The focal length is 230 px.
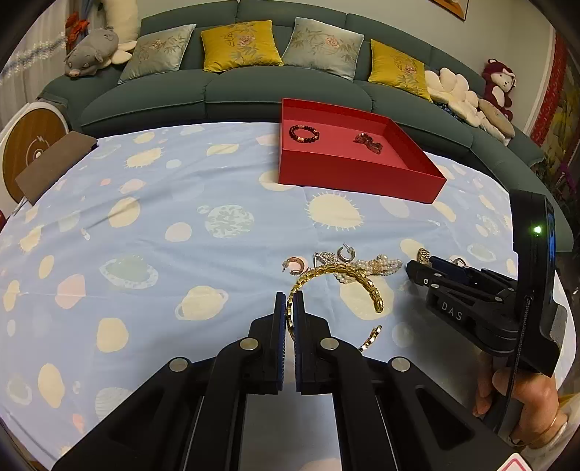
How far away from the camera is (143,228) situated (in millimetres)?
212

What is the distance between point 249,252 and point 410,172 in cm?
22.5

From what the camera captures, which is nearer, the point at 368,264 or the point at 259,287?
the point at 259,287

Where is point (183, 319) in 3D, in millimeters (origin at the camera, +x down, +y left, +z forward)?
(66, 85, 158)

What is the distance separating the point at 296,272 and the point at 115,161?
0.361m

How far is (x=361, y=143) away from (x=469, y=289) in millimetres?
354

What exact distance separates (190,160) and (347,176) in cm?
22.3

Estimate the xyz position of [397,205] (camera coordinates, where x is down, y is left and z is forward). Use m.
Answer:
(-0.042, -0.146, 0.286)

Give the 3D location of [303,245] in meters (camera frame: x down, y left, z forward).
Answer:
(0.010, -0.014, 0.221)

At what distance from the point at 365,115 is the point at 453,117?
103.6 cm

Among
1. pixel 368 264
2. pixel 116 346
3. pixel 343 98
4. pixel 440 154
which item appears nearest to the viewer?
pixel 116 346

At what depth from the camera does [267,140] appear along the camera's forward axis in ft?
1.171

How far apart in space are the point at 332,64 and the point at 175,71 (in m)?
0.839

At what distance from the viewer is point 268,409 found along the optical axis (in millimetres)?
123

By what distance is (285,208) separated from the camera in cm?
25.3

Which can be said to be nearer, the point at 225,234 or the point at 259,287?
the point at 259,287

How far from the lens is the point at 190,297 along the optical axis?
0.172 metres

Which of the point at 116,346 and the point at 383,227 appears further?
the point at 383,227

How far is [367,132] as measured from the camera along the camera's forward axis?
0.450 meters

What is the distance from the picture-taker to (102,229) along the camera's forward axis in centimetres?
20.1

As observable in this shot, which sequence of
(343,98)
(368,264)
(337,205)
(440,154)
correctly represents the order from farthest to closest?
(440,154) → (343,98) → (337,205) → (368,264)

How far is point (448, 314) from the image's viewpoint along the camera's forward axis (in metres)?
0.123

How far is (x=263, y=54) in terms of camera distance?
917mm
